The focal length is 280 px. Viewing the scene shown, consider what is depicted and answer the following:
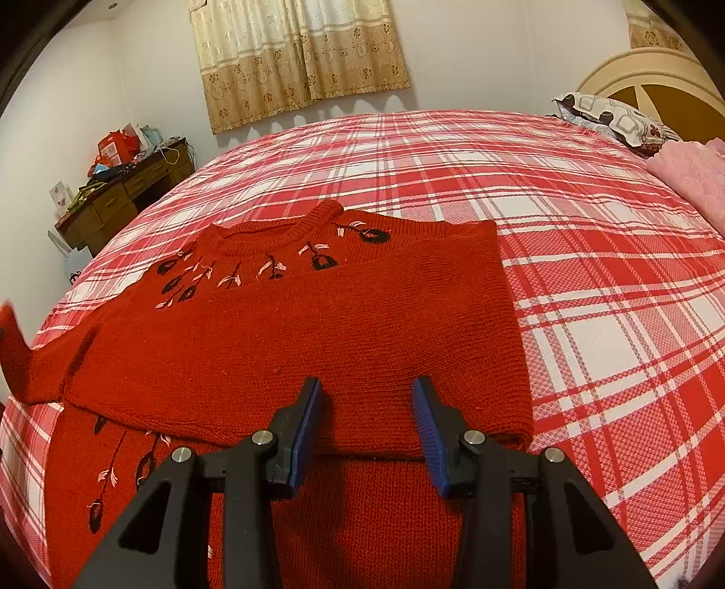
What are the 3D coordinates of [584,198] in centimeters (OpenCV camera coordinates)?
(25.1, -12.8, 22.4)

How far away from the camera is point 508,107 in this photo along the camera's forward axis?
4.548 feet

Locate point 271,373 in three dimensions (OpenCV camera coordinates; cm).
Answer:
(-4.6, 3.1, 13.1)

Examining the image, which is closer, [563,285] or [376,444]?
[376,444]

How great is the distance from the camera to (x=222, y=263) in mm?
222

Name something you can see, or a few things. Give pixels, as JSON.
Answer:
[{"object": "red-and-white plaid bed", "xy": [612, 281]}]

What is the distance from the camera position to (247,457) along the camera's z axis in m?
0.065

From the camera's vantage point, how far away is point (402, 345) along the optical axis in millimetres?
129

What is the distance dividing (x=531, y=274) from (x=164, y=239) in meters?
0.457

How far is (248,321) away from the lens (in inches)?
6.32

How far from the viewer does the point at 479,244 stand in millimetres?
171

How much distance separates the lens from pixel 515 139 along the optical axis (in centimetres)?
42.3

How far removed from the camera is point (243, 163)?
58.9 cm

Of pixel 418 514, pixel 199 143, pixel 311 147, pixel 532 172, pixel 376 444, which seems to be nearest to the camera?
pixel 418 514

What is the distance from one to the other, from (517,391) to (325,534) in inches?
3.72

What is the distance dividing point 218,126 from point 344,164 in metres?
1.963

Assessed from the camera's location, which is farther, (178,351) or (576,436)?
(178,351)

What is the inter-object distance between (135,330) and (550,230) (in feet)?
1.202
